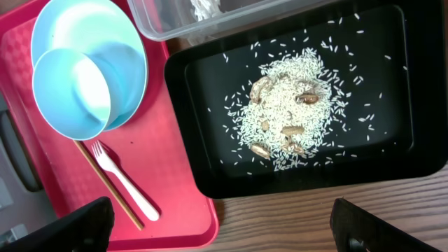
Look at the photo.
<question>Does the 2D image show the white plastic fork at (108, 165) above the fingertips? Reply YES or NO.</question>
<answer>YES.</answer>
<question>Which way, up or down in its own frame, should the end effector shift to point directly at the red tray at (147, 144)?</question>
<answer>Down.</answer>
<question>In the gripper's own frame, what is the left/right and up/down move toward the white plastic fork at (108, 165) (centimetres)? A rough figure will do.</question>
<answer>Left: 18 centimetres, down: 13 centimetres.</answer>
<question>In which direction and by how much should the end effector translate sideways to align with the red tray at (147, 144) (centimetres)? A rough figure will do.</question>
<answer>Left: 11 centimetres.</answer>
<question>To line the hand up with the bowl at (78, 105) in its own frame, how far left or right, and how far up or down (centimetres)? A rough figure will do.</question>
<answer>Left: 22 centimetres, down: 4 centimetres.</answer>
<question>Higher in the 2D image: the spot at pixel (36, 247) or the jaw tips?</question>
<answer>The jaw tips.</answer>
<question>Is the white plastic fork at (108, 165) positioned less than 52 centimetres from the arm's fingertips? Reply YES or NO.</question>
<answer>YES.</answer>
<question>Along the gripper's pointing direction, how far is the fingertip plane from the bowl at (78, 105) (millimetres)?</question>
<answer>247 millimetres.</answer>
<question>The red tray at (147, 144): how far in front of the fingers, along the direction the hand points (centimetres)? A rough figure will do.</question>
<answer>22 centimetres.</answer>
